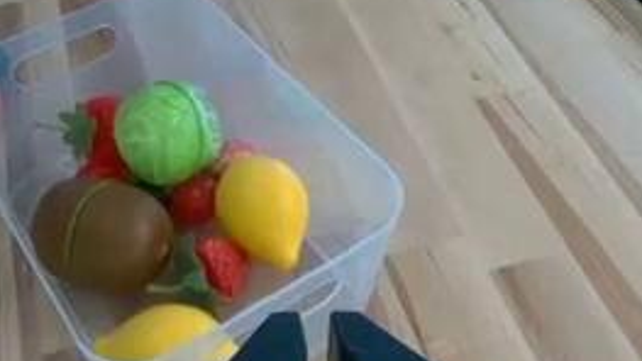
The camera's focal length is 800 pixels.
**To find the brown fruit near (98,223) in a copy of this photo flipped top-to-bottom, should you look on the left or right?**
Left.

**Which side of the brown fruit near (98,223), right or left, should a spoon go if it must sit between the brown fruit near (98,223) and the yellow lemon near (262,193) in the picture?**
Right.

